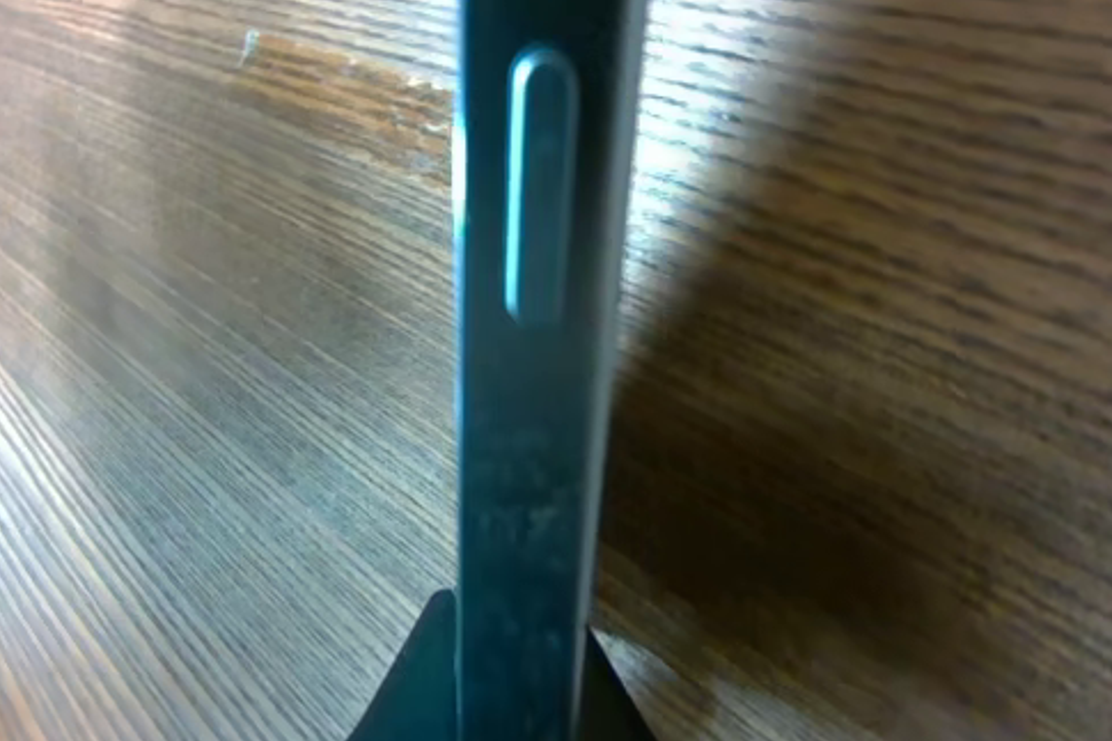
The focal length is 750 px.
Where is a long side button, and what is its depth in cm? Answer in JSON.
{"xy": [544, 184], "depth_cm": 4.8}
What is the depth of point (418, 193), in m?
0.142
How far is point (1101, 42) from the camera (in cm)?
8.1
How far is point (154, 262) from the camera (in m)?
0.201
